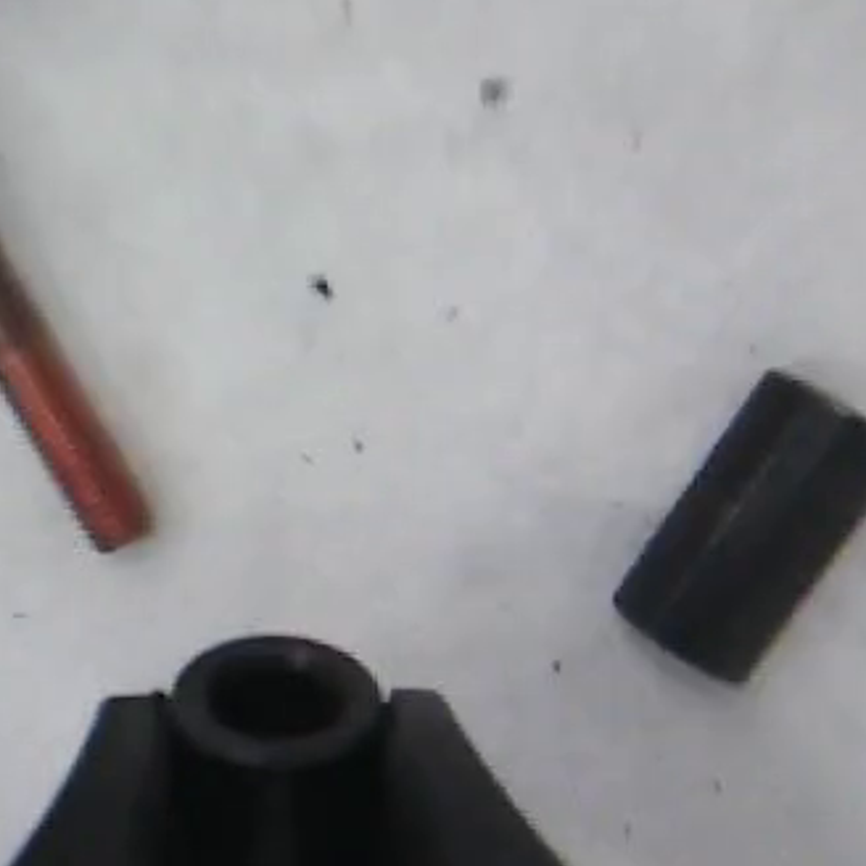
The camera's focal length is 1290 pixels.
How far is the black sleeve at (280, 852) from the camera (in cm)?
10.6
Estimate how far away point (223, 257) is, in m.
0.180
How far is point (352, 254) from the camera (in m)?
0.176
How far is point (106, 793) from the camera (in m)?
0.089
